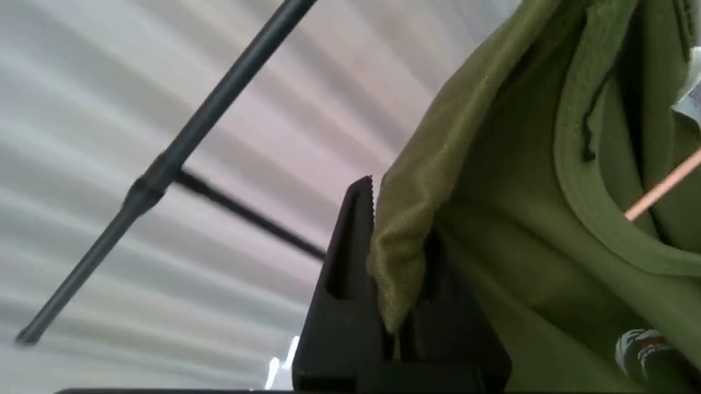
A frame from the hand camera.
does point (461,48) sit further than 86 cm away from the lens
Write 1 for yes and 0 for no. -> 1
Give the depth of point (157,371) relative to the camera. I need it in cm. -> 151 cm
the depth at point (221,273) (cm)? -> 138 cm
Depth-wise, point (206,315) or point (251,113): which comes first? -> Point (251,113)
Can you measure point (125,59) to point (461,48) (cm)? -> 100 cm
How far does point (368,155) lie from the point of view of this shot (cm)? -> 133 cm
Between point (206,315) and point (157,371), how far is it (cm)? -> 36 cm
